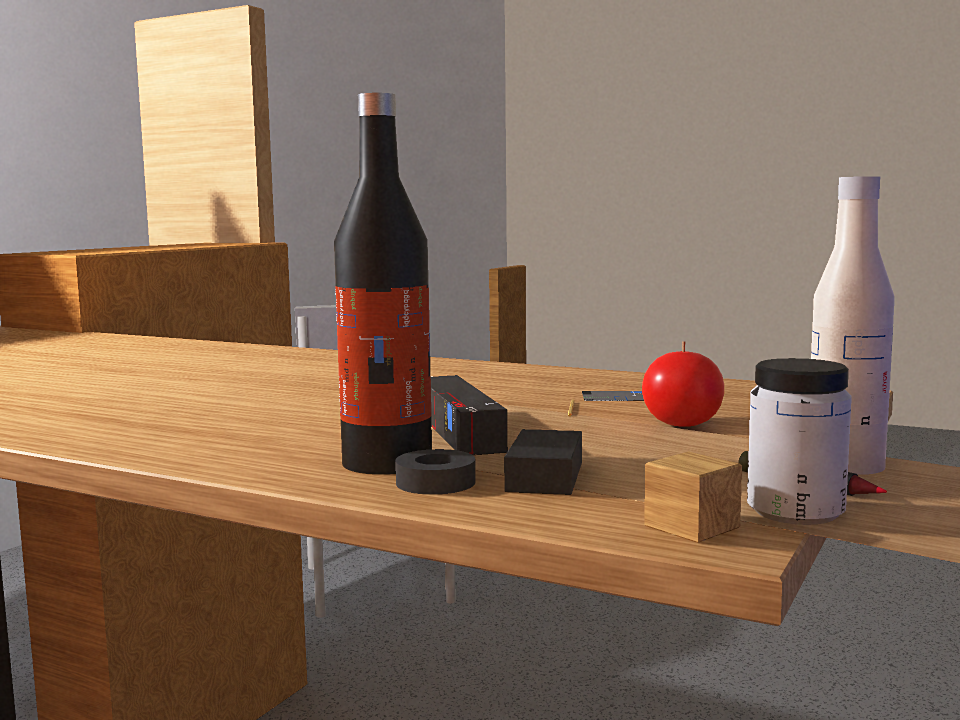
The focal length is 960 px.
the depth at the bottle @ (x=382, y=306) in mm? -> 751
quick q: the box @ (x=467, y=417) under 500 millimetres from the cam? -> no
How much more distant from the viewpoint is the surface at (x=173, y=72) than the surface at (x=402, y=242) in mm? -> 1462
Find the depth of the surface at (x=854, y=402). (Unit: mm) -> 745
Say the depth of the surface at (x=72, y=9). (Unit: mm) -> 3377
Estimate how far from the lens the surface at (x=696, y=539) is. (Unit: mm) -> 607
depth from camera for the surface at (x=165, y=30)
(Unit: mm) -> 2204
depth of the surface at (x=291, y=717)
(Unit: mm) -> 2197
